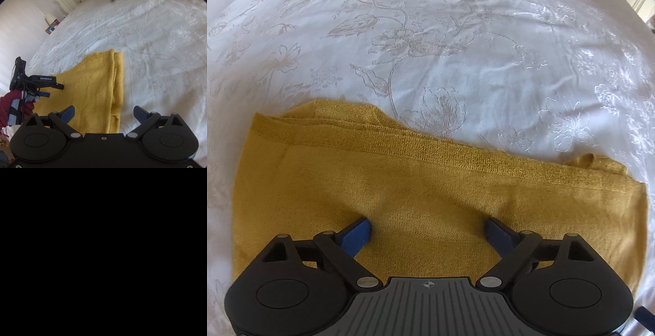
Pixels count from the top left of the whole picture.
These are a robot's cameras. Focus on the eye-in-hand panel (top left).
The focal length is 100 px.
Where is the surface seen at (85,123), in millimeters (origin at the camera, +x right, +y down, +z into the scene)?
(-39, 76, 177)

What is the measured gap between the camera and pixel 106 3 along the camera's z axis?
0.61 metres

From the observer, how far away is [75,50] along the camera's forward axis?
0.35 meters

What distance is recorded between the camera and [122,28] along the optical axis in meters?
0.28

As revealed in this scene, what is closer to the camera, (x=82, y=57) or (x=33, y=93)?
(x=33, y=93)

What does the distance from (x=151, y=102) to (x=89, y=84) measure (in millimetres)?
139

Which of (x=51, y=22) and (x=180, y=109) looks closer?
(x=180, y=109)

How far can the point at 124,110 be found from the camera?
0.530 feet

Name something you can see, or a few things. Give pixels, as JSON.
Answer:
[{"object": "dark red knitted glove", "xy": [7, 107]}]

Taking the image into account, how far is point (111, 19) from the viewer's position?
36.5 centimetres

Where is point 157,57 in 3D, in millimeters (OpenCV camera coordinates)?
(109, -58, 172)

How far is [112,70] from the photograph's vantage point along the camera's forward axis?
19.8 centimetres

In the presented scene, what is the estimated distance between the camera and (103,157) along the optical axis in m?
0.04

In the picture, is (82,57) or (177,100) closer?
(177,100)

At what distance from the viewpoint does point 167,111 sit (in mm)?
121

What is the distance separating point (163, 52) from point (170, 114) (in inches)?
4.93

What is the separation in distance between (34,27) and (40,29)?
0.14m

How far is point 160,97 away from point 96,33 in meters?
0.32
